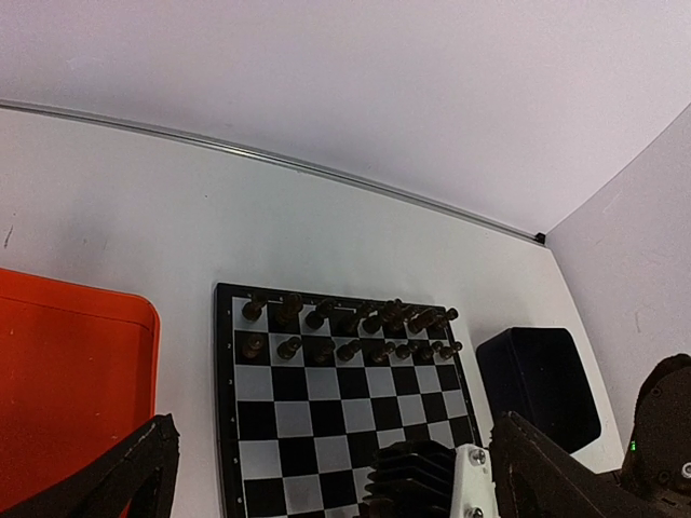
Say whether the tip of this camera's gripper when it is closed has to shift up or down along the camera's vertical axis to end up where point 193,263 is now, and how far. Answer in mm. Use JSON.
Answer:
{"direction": "up", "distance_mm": 42}

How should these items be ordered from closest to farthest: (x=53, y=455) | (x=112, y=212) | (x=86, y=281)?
1. (x=53, y=455)
2. (x=86, y=281)
3. (x=112, y=212)

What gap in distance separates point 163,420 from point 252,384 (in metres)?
0.211

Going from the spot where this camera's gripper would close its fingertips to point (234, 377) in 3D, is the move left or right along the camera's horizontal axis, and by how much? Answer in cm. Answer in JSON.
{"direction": "left", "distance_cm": 8.3}

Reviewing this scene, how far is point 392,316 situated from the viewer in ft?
1.143

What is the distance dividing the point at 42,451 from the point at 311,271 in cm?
31.9

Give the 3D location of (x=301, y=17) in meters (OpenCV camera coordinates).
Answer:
(-0.039, -0.270, 0.362)

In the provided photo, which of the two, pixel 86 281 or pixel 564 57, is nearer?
pixel 86 281

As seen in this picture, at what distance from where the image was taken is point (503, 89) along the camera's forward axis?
0.469 m

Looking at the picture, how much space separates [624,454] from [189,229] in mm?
840

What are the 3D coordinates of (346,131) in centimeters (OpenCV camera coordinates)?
(1.5, -17.6, 51.0)

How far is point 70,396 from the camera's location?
21.8 cm

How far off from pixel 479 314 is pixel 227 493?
41.3cm

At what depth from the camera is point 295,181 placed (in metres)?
0.480

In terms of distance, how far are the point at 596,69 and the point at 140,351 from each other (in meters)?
0.709

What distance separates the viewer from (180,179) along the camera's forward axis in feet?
1.288

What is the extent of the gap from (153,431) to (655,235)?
85.6 cm

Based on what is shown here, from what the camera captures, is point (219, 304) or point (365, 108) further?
point (365, 108)

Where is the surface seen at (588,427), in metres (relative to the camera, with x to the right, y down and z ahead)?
(0.375, 0.258, 0.411)

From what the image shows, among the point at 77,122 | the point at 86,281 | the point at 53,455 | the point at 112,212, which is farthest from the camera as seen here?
the point at 77,122

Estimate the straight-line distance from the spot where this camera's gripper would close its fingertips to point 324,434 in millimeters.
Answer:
220

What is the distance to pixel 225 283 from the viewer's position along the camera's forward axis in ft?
1.140

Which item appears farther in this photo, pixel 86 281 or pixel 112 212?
pixel 112 212

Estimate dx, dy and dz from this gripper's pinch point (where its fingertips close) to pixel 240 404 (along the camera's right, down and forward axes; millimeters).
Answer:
(-76, 69, 179)

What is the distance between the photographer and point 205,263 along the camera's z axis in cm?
34.8

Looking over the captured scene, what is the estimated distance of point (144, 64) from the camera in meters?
0.370

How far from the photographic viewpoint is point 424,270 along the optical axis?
1.639 ft
